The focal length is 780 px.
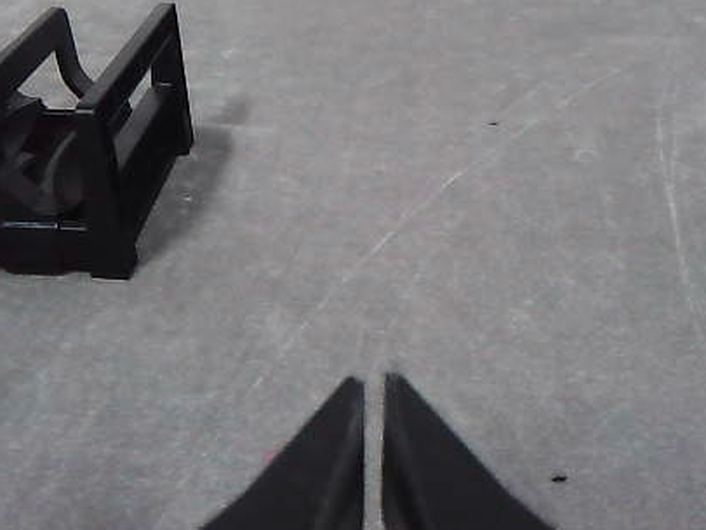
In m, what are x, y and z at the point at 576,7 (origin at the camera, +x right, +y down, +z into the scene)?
(0.173, -0.199, 0.594)

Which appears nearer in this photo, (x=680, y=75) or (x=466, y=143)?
(x=466, y=143)

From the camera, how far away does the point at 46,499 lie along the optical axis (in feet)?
0.807

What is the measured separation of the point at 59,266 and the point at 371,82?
0.234 metres

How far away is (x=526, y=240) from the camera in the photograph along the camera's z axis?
13.85 inches

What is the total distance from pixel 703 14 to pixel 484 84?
224mm

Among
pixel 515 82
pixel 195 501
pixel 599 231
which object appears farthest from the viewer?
pixel 515 82

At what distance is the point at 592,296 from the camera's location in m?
0.320

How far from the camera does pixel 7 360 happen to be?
0.960 feet

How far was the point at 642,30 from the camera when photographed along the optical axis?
0.556 metres

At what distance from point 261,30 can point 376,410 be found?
1.189 ft

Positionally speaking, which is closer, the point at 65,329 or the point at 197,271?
the point at 65,329

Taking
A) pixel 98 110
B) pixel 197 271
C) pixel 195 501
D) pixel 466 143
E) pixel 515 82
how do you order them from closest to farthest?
pixel 195 501, pixel 98 110, pixel 197 271, pixel 466 143, pixel 515 82

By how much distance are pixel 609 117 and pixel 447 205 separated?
140mm

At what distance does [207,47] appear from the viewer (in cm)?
52.9

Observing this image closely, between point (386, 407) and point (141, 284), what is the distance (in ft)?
0.773

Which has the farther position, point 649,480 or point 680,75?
point 680,75

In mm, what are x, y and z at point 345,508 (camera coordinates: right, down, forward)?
(-1, 29, 97)

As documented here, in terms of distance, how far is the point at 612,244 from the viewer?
0.349 m

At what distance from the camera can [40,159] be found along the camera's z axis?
0.355 m

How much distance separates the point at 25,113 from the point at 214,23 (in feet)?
0.679

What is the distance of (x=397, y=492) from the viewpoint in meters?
0.103

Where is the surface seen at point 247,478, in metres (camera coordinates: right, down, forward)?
(-0.033, 0.067, 0.251)
